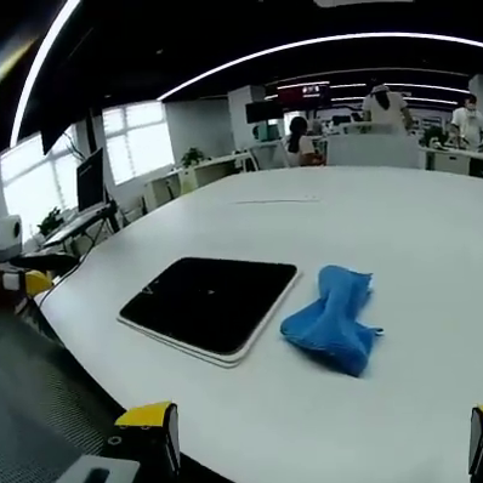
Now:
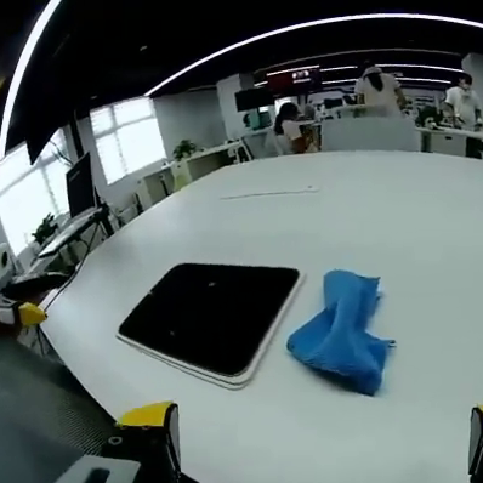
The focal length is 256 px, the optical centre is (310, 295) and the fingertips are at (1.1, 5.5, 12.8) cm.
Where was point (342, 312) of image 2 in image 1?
[334, 301]
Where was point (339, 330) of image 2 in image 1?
[329, 316]
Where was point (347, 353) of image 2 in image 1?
[335, 334]
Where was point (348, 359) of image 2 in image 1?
[335, 339]
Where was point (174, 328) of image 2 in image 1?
[174, 312]
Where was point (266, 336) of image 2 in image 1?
[261, 322]
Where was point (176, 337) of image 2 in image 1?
[175, 321]
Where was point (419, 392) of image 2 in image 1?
[404, 377]
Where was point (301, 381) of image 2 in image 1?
[292, 361]
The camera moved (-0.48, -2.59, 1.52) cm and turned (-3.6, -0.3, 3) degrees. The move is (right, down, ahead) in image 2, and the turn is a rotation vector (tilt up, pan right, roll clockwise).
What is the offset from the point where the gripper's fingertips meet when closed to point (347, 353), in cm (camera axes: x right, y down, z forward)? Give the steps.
Same point in image 1: (335, 334)
Lens distortion: small
With the camera's turn undone = (335, 334) rotated by (3.6, 0.3, -3) degrees = (338, 316)
Disparity in y = 316 − 353 = -37 px
Pixels from centre = 316 − 295 = 21 px
Depth = (focal length × move down − pixels from centre × move ahead) ÷ disparity = (256 × (-2.59) − 21 × 1.52) ÷ (-37) = (-663.04 − 31.92) ÷ (-37) = -694.96 ÷ (-37) = 18.8 cm
Right of the camera ≈ 2.8 cm
Down from the camera ≈ 4.4 cm
From the fingertips = (right, down, depth) − fingertips = (2.8, 4.4, 18.8) − (1.1, 5.5, 12.8) = (1.7, -1.1, 6.0) cm
Between the fingers? no
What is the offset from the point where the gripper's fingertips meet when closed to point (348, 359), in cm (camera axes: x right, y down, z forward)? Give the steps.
Same point in image 1: (335, 339)
Lens distortion: small
With the camera's turn undone = (335, 339) rotated by (3.6, 0.3, -3) degrees = (338, 321)
Disparity in y = 321 − 359 = -38 px
Pixels from centre = 321 − 295 = 26 px
Depth = (focal length × move down − pixels from centre × move ahead) ÷ disparity = (256 × (-2.59) − 26 × 1.52) ÷ (-38) = (-663.04 − 39.52) ÷ (-38) = -702.56 ÷ (-38) = 18.5 cm
Right of the camera ≈ 2.9 cm
Down from the camera ≈ 4.8 cm
From the fingertips = (right, down, depth) − fingertips = (2.9, 4.8, 18.5) − (1.1, 5.5, 12.8) = (1.8, -0.7, 5.7) cm
Between the fingers? no
